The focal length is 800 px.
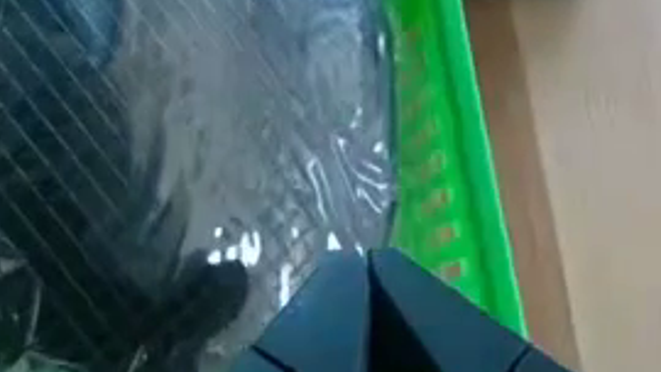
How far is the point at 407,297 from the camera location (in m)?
0.088

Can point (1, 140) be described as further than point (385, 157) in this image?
No

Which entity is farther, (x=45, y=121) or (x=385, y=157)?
(x=385, y=157)

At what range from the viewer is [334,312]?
83 mm

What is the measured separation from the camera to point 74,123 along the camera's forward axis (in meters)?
0.117

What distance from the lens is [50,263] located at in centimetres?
11.3

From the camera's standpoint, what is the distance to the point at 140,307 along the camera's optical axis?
0.378 ft

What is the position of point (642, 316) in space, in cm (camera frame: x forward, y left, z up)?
(20.0, -7.7, -3.2)

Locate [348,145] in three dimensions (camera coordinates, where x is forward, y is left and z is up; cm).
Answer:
(13.6, -0.3, 0.7)

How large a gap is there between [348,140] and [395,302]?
54mm

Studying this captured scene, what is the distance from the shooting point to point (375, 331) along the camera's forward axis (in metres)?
0.088

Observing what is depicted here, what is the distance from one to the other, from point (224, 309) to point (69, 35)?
0.157 ft

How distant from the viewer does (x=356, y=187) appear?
13.5 cm

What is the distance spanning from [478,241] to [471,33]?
89mm

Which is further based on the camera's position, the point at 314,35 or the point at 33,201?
the point at 314,35

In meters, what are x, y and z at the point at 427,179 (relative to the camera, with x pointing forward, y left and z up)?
(0.156, -0.019, 0.001)

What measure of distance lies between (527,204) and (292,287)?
0.098 m

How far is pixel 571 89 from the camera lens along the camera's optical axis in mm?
214

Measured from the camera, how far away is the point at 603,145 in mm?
211

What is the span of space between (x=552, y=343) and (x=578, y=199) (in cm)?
3.8
